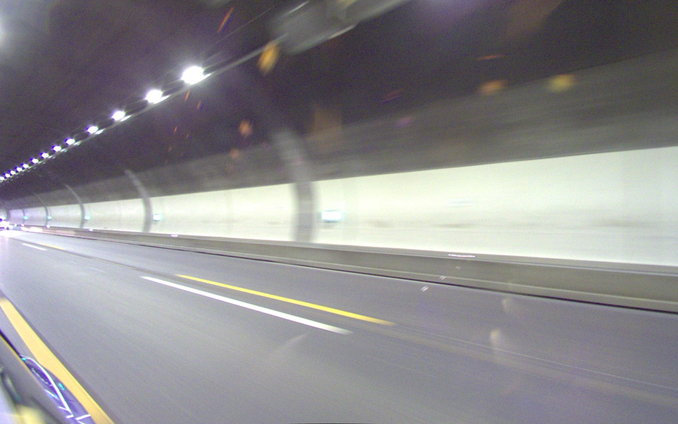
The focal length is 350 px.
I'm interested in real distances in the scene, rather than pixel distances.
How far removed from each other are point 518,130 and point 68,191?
53.4m

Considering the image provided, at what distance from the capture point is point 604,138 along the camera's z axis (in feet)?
31.8

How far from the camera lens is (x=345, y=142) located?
50.0 feet

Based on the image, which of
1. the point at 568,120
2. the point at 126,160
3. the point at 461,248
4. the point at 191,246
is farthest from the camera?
the point at 126,160

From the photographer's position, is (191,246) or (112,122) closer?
(191,246)

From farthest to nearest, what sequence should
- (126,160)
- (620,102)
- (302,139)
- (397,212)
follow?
1. (126,160)
2. (302,139)
3. (397,212)
4. (620,102)

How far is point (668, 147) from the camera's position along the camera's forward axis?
897 centimetres

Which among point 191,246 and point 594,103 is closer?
point 594,103

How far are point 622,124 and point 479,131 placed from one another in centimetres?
365

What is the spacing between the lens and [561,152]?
34.3ft

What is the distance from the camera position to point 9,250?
13.1m

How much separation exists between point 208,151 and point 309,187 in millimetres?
8134

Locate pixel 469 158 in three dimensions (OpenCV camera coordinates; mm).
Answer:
(4691, -1772, 12196)

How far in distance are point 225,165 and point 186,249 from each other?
454 inches

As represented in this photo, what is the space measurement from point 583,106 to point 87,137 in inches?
1282

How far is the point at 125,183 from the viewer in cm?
3306

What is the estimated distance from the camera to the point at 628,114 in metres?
9.22

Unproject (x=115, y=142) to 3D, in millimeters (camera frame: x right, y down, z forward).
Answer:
(-16910, -5127, 27268)

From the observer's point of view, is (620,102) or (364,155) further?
(364,155)

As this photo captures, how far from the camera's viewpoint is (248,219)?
21.1 meters

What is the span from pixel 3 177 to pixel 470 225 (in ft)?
249

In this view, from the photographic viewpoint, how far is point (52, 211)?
5545 centimetres

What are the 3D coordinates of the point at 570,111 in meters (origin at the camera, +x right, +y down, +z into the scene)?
(6.67, -2.71, 9.92)
